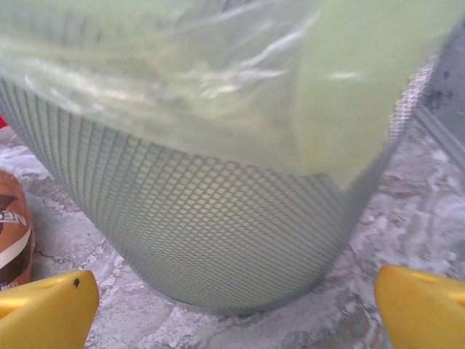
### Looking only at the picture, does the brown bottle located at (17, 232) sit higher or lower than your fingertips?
In the picture, the brown bottle located at (17, 232) appears higher than the fingertips.

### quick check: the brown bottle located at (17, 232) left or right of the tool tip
Pretty sure it's left.

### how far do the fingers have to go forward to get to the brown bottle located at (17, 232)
Close to 0.110 metres.

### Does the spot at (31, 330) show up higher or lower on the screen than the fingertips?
In the picture, the spot at (31, 330) appears lower than the fingertips.

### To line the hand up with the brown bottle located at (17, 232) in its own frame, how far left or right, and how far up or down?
Move 0.169 metres left and 0.062 metres down.

